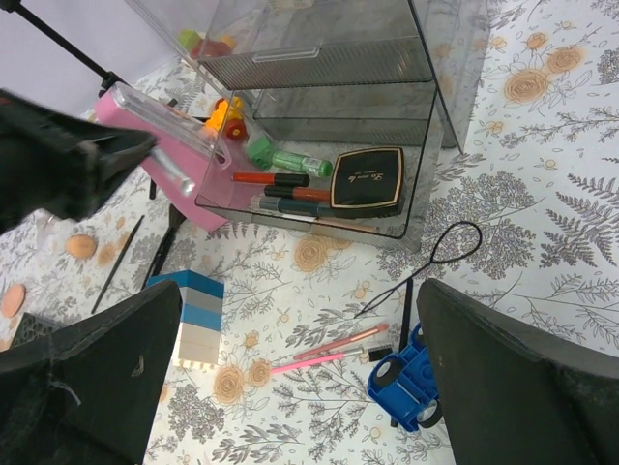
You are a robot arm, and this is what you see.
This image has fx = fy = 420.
Right now, the compact is 249mm from the gripper tips.
